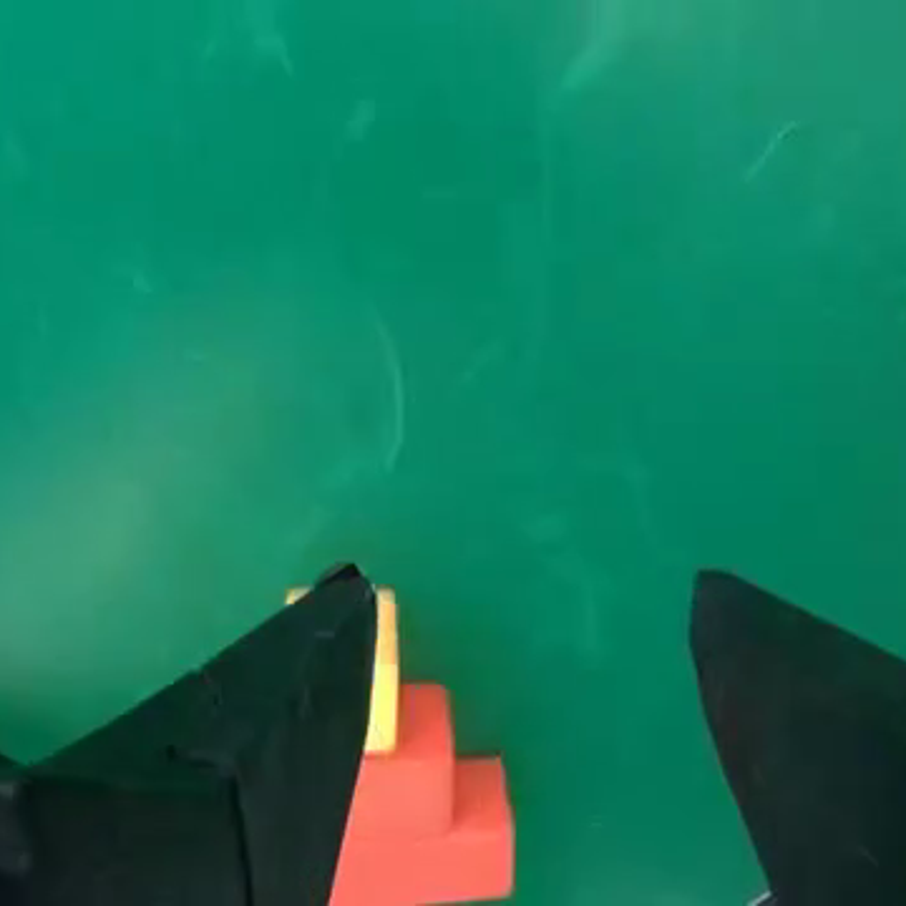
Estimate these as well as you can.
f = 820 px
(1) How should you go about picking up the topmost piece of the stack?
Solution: Line up your open fingers on either side of it, close gently, and lift straight up so the pieces below aren't knocked over.
(2) Gripper needs to go left or right to reach the red block at pixel (419, 819)?
Solution: left
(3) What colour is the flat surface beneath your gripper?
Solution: Green
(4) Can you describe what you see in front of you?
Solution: My two dark gripper fingers are open above a scuffed green surface. Near the left finger, which partly hides them, are red block-like pieces with a yellow one next to them. The rest of the surface is mostly empty.
